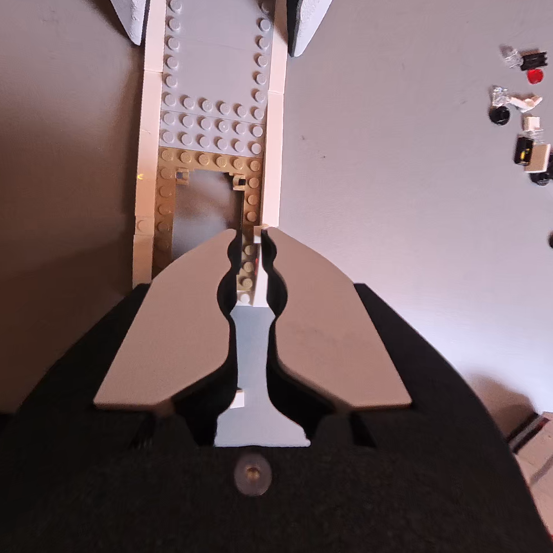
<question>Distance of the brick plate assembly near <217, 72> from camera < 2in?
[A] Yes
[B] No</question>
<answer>[B]</answer>
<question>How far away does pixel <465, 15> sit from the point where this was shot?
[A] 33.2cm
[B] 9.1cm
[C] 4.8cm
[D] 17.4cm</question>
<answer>[D]</answer>
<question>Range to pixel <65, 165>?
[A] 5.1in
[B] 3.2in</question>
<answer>[A]</answer>
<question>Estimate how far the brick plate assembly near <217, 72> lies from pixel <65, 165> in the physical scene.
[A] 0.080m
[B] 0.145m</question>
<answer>[A]</answer>
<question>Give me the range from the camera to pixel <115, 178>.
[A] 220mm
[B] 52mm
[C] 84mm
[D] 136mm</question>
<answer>[D]</answer>
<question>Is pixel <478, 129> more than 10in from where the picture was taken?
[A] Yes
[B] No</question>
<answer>[B]</answer>
